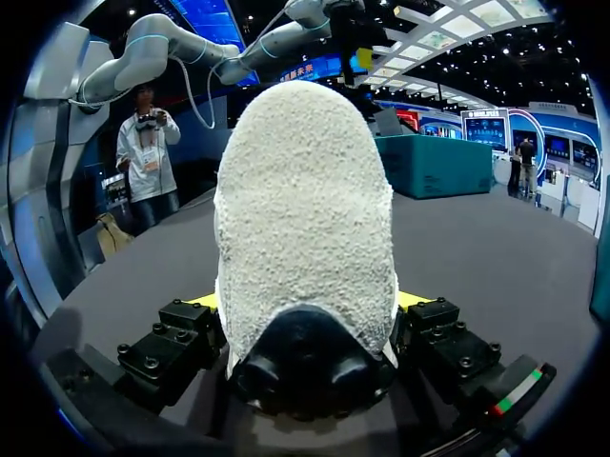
The spot at pixel (457, 298) sits 4.8 in from the camera.
Seen from the camera, the spot at pixel (266, 144) lies at a depth of 2.6 in.
Judging by eye, the spot at pixel (390, 96) is 206.1 in from the camera.
Of the spot at pixel (180, 158) and the spot at pixel (288, 179), the one sitting further away is the spot at pixel (180, 158).
The image puts the spot at pixel (295, 222) at a depth of 2.5 in.
